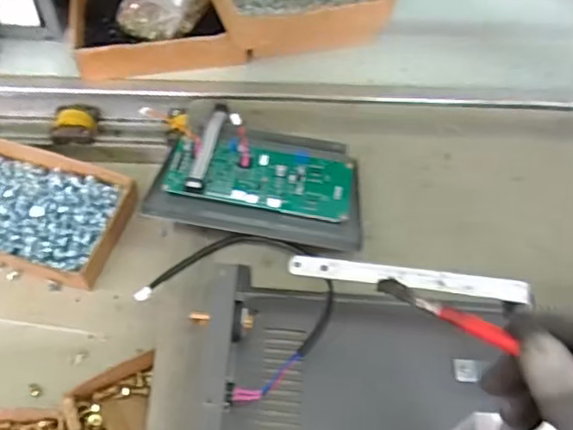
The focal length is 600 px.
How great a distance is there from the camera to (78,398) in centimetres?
59.7

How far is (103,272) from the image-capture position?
0.710m

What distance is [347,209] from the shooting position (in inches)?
25.48

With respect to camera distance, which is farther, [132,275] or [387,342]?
[132,275]

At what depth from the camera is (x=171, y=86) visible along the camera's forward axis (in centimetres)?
77.7

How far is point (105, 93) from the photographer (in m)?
0.796

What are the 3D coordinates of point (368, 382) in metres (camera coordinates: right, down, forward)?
(0.078, 0.160, 0.575)

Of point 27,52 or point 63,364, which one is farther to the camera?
point 27,52

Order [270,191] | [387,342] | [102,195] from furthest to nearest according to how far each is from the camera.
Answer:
[102,195] → [270,191] → [387,342]

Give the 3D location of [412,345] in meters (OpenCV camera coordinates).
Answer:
(0.118, 0.123, 0.572)

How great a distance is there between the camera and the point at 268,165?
67.2 cm

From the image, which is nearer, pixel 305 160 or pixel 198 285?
pixel 198 285

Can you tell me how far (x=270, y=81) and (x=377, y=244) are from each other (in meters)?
0.261

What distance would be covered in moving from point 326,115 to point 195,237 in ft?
0.785

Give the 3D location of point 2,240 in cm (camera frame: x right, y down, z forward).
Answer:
(-33.7, 3.0, 68.8)

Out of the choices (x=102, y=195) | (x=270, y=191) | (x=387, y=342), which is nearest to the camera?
(x=387, y=342)

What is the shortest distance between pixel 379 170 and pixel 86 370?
0.408 meters

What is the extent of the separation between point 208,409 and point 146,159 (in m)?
0.424

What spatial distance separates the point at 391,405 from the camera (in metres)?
0.569

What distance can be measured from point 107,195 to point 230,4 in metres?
0.277

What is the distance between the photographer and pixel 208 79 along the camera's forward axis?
76.8cm

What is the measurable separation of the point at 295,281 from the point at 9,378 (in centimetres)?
33.5

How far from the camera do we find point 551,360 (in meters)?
0.294
